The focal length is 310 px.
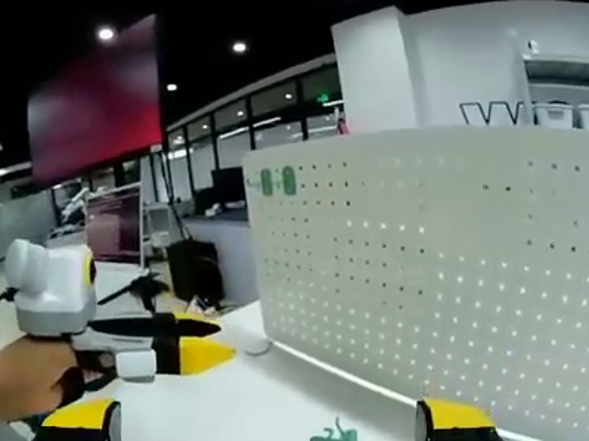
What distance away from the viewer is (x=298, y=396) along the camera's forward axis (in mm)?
423

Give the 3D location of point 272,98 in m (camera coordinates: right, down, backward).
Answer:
(-0.297, -1.832, -4.390)

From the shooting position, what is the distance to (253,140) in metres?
4.780

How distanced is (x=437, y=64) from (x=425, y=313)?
2741 mm

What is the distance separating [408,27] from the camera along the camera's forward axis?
234.8 centimetres

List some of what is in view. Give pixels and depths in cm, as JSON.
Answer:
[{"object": "plate", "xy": [484, 279], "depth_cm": 29.0}]

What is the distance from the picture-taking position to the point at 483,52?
2006 millimetres

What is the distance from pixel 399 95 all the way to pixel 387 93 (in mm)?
113

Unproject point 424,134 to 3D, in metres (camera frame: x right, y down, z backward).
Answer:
(0.143, -0.097, -0.315)

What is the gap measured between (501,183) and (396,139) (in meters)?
0.129

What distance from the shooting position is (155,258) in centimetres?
441.7

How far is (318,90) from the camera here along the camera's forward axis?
3.839 metres

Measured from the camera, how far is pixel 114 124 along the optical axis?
2.116 ft

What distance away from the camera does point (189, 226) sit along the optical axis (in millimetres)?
2902

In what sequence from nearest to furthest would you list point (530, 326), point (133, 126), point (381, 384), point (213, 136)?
point (530, 326) < point (381, 384) < point (133, 126) < point (213, 136)

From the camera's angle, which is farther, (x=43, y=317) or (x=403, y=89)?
(x=403, y=89)

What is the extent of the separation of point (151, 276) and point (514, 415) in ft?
2.751

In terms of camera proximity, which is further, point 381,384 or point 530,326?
point 381,384
